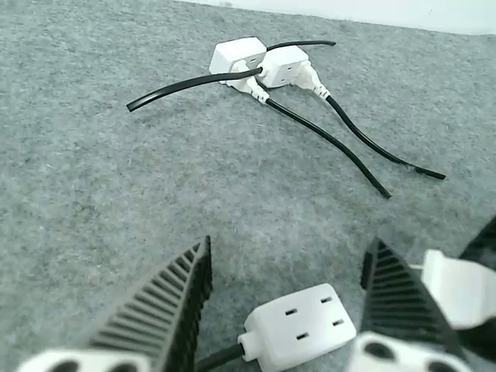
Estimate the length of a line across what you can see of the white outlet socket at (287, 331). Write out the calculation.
Real size ~ 5.6 cm
Edge pixels: (244, 350), (344, 307)
Size in pixels = sqrt((344 - 244)**2 + (350 - 307)**2) = 109 px
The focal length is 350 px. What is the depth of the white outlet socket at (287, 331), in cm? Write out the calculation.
Depth = focal length * real size / size in pixels = 350 * 5.6 / 109 = 18.0 cm
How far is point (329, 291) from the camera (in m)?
0.186
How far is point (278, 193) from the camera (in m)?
0.246
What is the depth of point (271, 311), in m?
0.170
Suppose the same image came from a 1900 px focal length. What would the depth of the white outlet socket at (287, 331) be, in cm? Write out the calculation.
Depth = focal length * real size / size in pixels = 1900 * 5.6 / 109 = 97.6 cm
